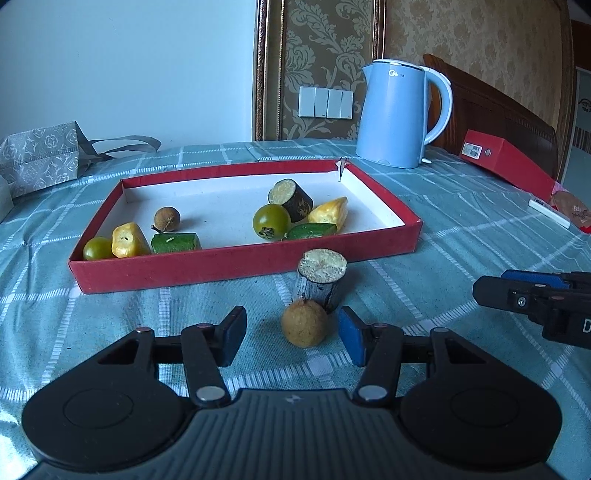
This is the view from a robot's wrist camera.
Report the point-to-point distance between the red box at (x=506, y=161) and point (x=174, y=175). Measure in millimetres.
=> 741 millimetres
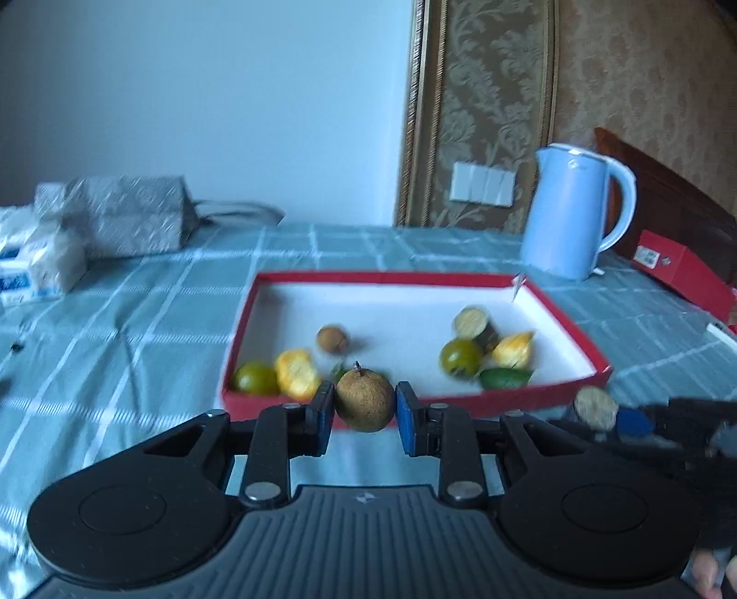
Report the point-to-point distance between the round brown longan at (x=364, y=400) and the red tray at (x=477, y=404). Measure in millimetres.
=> 112 millimetres
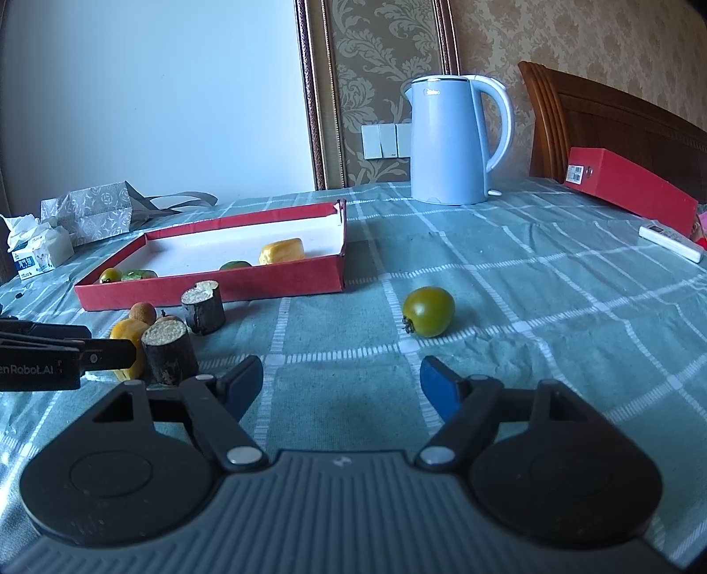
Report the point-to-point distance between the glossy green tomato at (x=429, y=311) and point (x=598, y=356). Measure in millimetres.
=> 127 millimetres
